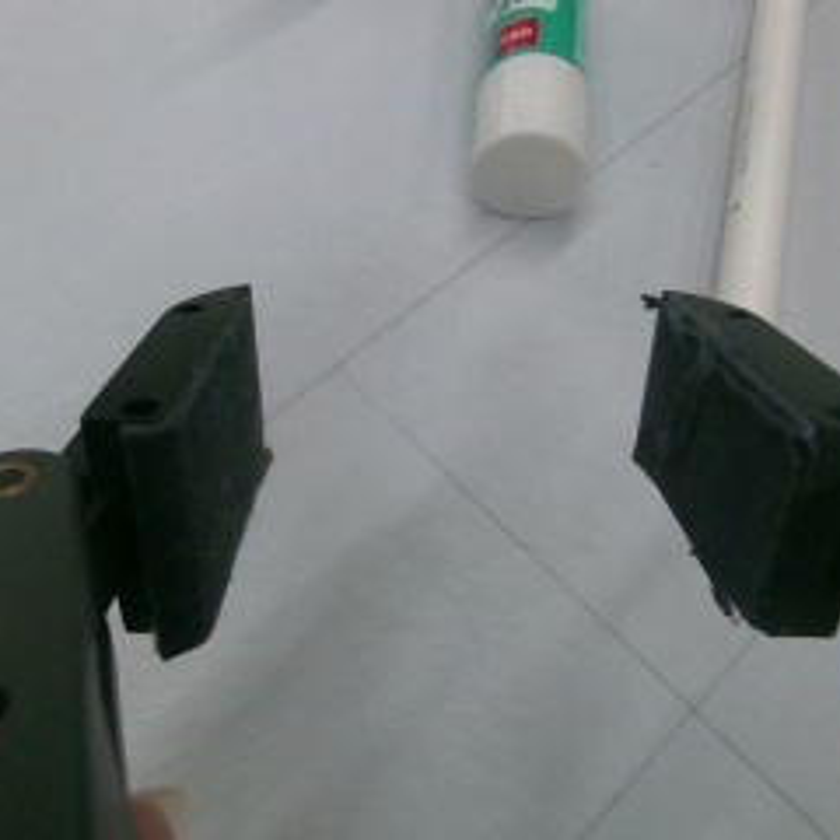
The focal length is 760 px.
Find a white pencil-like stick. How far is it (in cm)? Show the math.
Position in the image: (761, 159)
Edge pixels: (738, 156), (794, 161)
Size in pixels = √((794 − 738)² + (161 − 156)²) = 56 px
True size ≈ 1.3 cm
Depth = focal length × true size / size in pixels = 760 × 1.3 / 56 = 17.6 cm
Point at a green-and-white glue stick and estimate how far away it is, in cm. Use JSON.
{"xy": [530, 82], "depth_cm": 16.4}
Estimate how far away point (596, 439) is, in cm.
14.9
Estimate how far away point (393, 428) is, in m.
0.152
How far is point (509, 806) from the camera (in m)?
0.118
